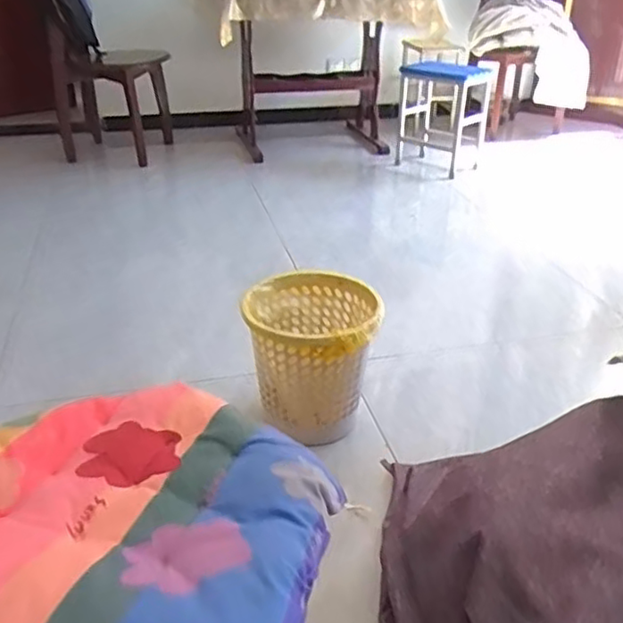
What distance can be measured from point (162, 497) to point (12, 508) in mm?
132

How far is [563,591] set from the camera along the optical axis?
0.704 metres

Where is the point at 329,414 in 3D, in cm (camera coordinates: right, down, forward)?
(3.5, 19.6, 125.6)

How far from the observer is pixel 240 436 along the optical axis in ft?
2.313

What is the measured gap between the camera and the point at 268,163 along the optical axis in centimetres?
266.1

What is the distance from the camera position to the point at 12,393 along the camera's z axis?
171.4 centimetres

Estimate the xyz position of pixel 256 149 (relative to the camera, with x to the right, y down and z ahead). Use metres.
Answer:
(-0.235, -0.693, 2.831)

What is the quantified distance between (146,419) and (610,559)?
52.1cm

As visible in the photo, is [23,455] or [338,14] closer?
[23,455]

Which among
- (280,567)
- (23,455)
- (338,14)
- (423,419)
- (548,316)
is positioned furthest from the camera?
(338,14)

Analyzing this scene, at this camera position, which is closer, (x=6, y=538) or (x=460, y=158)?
(x=6, y=538)

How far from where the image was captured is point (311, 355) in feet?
3.794

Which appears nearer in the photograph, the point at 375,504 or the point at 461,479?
the point at 461,479

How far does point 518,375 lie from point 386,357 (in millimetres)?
311

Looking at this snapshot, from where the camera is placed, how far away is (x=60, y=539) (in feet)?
1.864

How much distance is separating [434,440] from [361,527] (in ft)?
0.830

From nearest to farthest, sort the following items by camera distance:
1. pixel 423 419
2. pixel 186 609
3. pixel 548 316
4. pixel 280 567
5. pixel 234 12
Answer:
pixel 186 609 < pixel 280 567 < pixel 423 419 < pixel 548 316 < pixel 234 12

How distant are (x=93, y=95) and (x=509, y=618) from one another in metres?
2.419

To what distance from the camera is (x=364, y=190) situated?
114.24 inches

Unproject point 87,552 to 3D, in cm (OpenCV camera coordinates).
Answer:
(-18.8, 20.2, 55.6)

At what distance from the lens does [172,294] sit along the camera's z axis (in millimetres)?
1882

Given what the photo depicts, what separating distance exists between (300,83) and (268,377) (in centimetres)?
177.1

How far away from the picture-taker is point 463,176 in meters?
2.795
